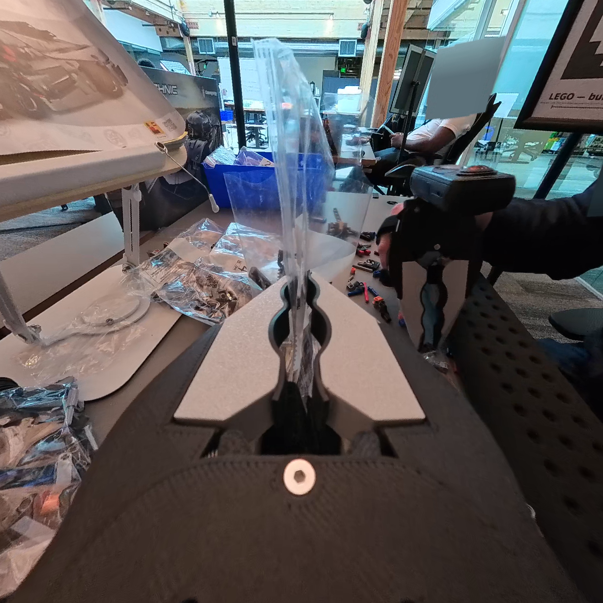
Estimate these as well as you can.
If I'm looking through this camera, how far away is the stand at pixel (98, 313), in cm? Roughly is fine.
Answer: The depth is 31 centimetres.
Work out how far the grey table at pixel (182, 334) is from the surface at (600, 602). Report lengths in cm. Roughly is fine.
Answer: Roughly 36 centimetres in a straight line.
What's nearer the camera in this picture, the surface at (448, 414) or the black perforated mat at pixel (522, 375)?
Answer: The surface at (448, 414), I think.
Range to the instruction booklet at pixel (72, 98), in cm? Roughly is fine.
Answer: The depth is 23 centimetres.
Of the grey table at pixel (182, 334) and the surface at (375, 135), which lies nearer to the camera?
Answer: That would be the grey table at pixel (182, 334).
